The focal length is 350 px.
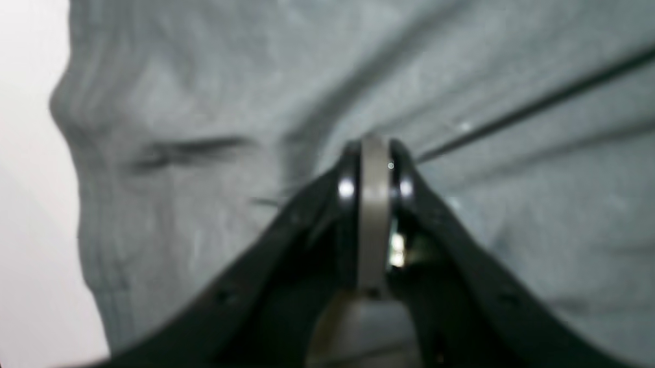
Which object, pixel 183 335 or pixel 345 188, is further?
pixel 345 188

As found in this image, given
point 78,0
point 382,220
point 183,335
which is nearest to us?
point 183,335

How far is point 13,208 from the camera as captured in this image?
172 mm

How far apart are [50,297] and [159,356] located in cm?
16.2

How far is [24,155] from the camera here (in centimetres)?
16.2

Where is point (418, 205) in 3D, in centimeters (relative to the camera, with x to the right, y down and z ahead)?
(2.3, 0.5, 8.7)

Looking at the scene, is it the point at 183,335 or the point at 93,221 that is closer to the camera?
the point at 183,335

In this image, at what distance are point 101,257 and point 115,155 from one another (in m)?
0.046

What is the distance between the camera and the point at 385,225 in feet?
0.300

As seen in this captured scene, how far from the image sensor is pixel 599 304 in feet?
0.392

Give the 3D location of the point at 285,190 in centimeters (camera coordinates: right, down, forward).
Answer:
(-1.4, 0.2, 13.0)

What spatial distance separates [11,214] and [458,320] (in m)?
0.198

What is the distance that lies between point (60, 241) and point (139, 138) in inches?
2.55

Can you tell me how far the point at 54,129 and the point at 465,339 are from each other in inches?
6.69

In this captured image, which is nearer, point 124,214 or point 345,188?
point 345,188

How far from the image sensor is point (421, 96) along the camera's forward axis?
121mm

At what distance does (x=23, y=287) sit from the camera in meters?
0.182

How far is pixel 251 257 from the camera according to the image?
0.245 feet

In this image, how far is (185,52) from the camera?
0.137m

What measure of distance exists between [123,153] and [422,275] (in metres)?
0.126

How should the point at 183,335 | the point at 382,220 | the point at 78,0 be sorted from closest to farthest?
the point at 183,335
the point at 382,220
the point at 78,0

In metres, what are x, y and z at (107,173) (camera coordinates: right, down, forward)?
(-0.088, -0.004, 0.152)

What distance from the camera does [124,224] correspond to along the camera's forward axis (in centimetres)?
15.7
